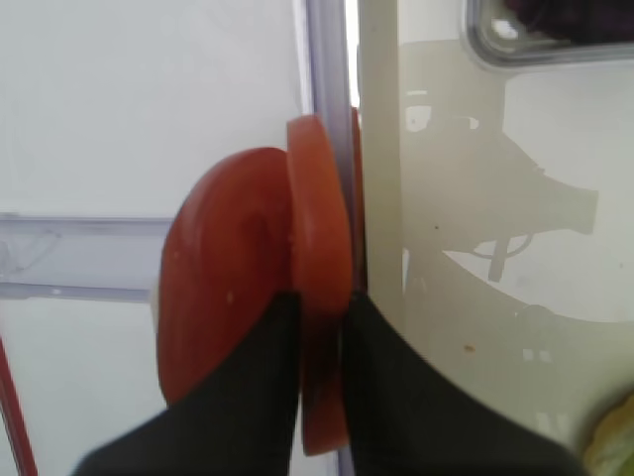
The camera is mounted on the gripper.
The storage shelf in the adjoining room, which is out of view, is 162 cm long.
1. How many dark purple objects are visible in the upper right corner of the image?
One.
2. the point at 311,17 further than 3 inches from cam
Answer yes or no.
yes
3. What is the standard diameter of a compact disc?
120 millimetres.
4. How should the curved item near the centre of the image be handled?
It should be grasped gently by its sides and lifted straight up to avoid striking the raised edges around it.
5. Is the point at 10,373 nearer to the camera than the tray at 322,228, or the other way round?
tray at 322,228
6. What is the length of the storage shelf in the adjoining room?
The storage shelf is 162 cm long.
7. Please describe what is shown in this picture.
The picture is a close view from above of a curved, reddish-orange object and a strip of similar colour over pale, partitioned surfaces, with a dark blurred shape at the bottom edge.
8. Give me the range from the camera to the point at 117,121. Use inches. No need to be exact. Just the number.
7
